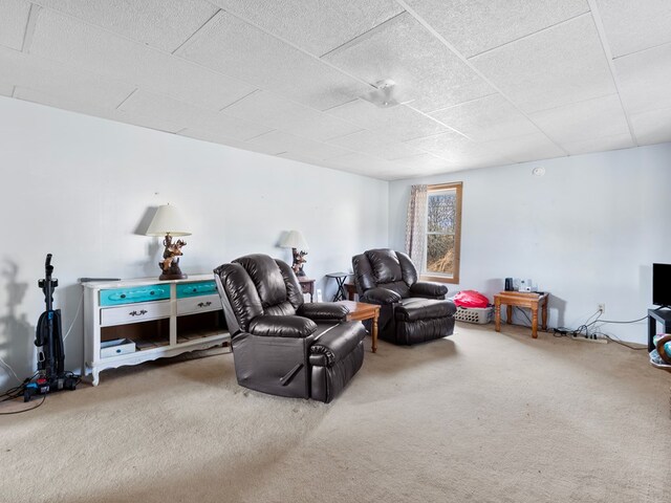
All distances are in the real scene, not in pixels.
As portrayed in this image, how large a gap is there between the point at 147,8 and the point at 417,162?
3812mm

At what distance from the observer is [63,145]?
305 centimetres

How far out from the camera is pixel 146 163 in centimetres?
355

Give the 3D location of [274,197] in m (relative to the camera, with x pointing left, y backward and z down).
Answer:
(0.81, -4.73, -0.71)

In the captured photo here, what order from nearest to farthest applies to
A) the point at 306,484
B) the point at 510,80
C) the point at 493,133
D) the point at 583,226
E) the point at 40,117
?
1. the point at 306,484
2. the point at 510,80
3. the point at 40,117
4. the point at 493,133
5. the point at 583,226

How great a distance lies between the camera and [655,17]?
1739mm

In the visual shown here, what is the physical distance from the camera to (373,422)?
7.57 ft

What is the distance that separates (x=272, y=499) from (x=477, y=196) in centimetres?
488

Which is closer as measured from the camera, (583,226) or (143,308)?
(143,308)

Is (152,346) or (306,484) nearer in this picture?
(306,484)

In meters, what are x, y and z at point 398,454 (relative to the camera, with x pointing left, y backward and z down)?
(-0.35, -1.98, 1.12)

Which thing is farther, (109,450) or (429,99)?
(429,99)

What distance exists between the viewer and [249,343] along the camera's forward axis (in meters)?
2.73

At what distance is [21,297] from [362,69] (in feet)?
10.4

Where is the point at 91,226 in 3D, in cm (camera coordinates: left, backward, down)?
(220, -322, -22)

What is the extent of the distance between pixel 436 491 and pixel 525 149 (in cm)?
387

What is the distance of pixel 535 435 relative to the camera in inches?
85.2

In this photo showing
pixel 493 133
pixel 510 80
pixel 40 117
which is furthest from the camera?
pixel 493 133

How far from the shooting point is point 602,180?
4309mm

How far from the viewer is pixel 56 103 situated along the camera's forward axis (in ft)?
9.53

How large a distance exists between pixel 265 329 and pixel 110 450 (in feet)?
3.68

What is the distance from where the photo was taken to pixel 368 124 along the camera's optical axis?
11.0 ft

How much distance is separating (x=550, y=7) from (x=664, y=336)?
6.89ft
